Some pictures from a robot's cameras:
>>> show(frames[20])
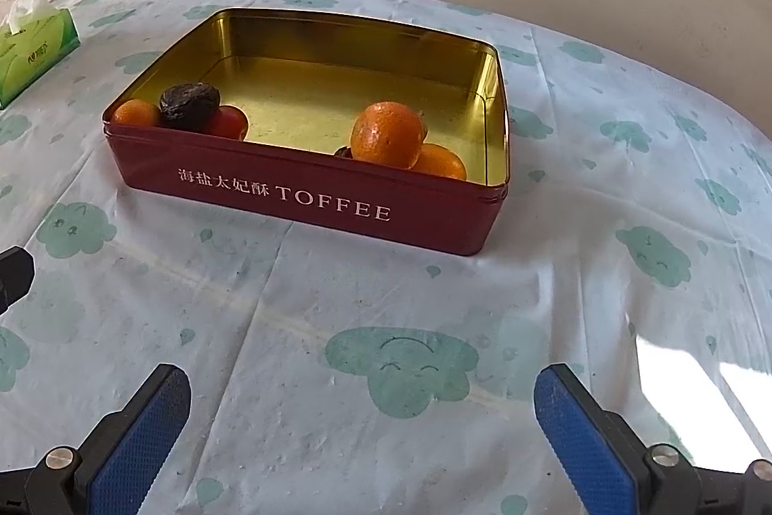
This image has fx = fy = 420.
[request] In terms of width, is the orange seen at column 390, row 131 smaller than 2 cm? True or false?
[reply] False.
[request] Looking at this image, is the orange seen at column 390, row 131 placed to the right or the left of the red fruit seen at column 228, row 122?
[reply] right
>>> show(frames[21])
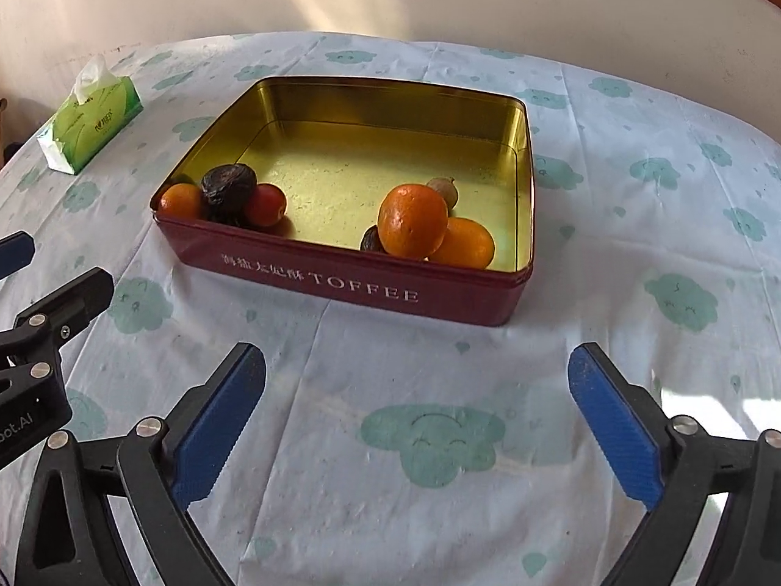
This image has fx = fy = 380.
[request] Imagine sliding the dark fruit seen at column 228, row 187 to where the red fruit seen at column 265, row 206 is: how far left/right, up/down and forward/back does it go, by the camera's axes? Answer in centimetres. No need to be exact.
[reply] 2 to the right / 1 down / 2 forward
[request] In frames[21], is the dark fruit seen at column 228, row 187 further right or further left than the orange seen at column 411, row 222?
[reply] left
